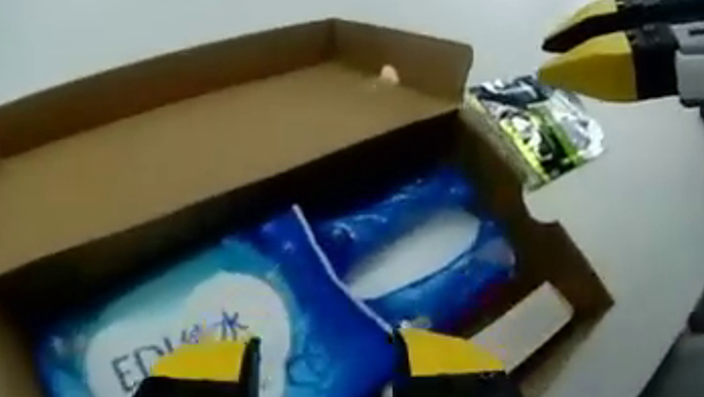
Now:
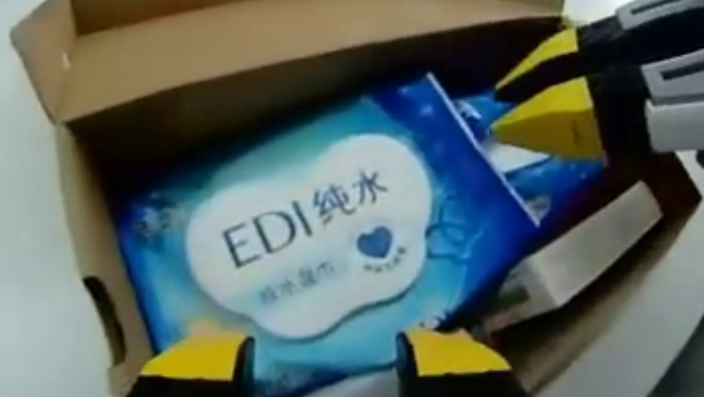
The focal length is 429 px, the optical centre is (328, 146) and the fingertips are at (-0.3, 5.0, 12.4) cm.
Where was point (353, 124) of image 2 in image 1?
[218, 264]
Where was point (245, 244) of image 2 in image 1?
[130, 372]
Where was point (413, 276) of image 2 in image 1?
out of view
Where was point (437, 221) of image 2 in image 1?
[301, 352]
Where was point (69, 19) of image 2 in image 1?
out of view
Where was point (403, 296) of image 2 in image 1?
out of view
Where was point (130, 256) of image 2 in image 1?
[45, 374]
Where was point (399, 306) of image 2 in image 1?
out of view
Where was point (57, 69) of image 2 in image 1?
out of view
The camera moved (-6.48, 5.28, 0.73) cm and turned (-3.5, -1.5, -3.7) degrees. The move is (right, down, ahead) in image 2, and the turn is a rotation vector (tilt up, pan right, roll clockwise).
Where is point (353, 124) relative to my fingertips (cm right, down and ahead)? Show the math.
Same point in image 1: (218, 264)
Lens distortion: small
Without the rotation = (218, 264) rotated by (3.5, 1.5, 3.7) degrees = (225, 229)
Shift in x = 225 - 353 = -128 px
Pixels from centre = 225 - 328 = -103 px
Depth = (focal length * move right - pixels from centre * move ahead) / shift = (429 * (-6.48) - (-103) * 0.73) / (-128) = (-2779.92 - (-75.19)) / (-128) = -2704.73 / (-128) = 21.1 cm
Right of the camera = (x - centre x) * depth / focal length = (353 - 328) * 21.1 / 429 = 1.2 cm
Down from the camera = (y - centre y) * depth / focal length = (124 - 146) * 21.1 / 429 = -1.1 cm
From the fingertips = (right, down, depth) - fingertips = (1.2, -1.1, 21.1) - (-0.3, 5.0, 12.4) = (1.5, -6.1, 8.7) cm
Between the fingers? no
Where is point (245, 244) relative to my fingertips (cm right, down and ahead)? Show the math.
Same point in image 1: (130, 372)
Lens distortion: too large to triangulate
Estimated depth: about 17.4 cm
Right of the camera: about -3.5 cm
Down from the camera: about 4.1 cm
From the fingertips = (right, down, depth) - fingertips = (-3.5, 4.1, 17.4) - (-0.3, 5.0, 12.4) = (-3.2, -0.9, 5.0) cm
Between the fingers? no
